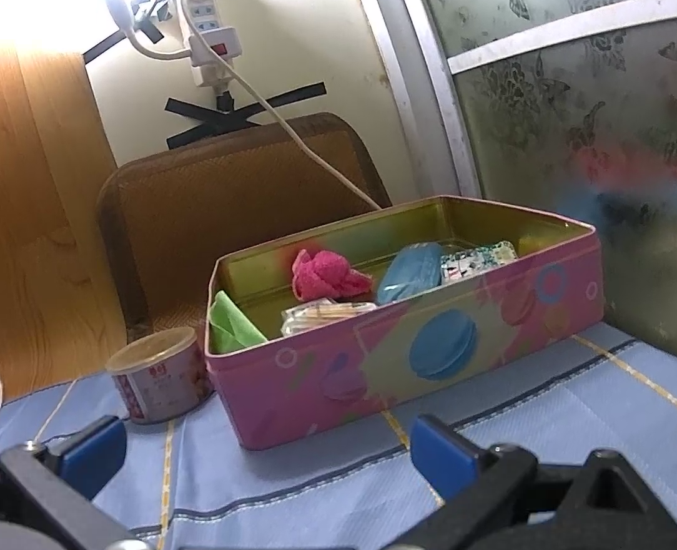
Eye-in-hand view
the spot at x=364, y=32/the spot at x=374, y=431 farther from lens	spot at x=364, y=32
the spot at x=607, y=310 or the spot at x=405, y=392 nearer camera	spot at x=405, y=392
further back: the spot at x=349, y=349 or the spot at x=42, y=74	spot at x=42, y=74
